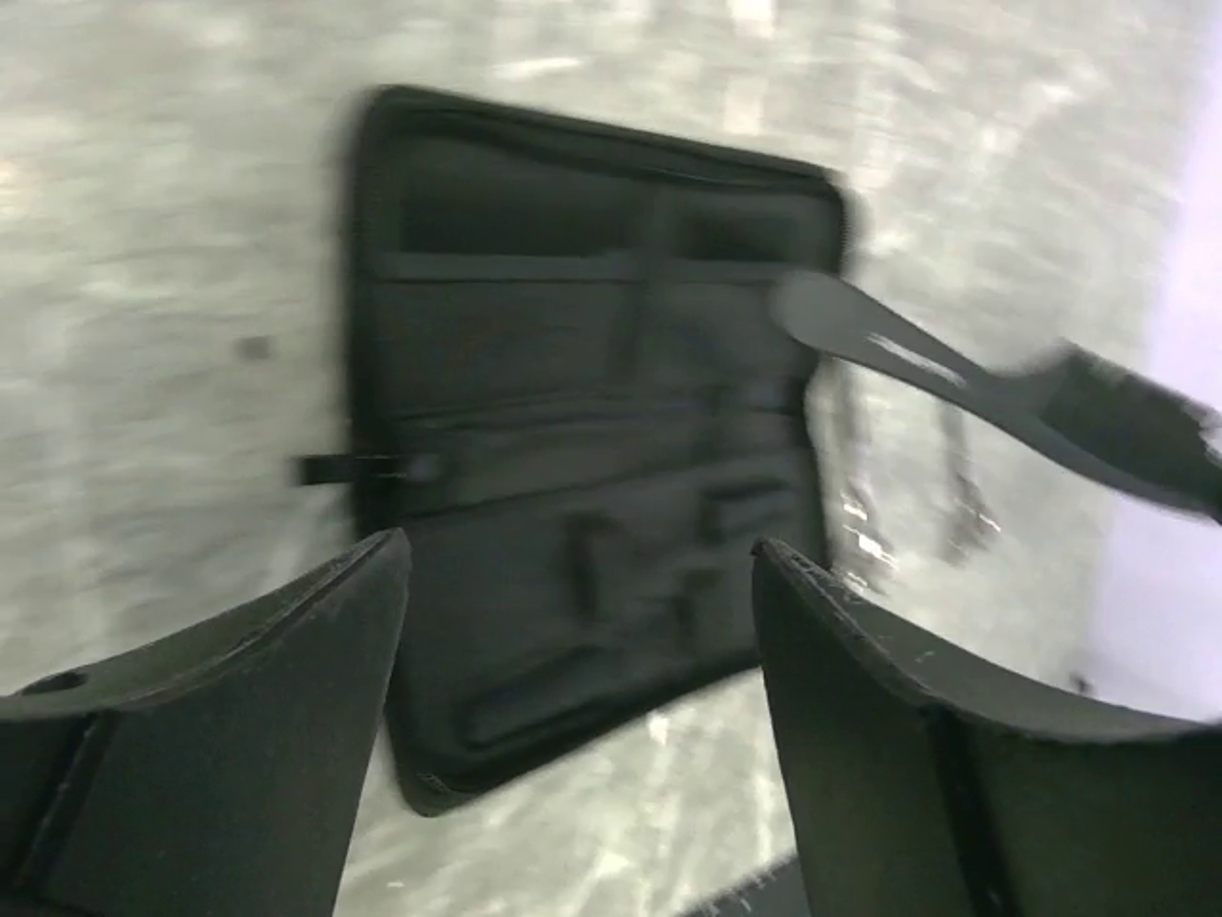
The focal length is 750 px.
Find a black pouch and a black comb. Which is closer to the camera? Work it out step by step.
Black pouch: at (579, 386), depth ≈ 26.0 cm
Black comb: at (1096, 419), depth ≈ 23.4 cm
Compare the depths: 23.4 < 26.0
Answer: black comb
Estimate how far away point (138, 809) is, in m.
0.066
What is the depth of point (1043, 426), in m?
0.233
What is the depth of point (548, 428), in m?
0.255
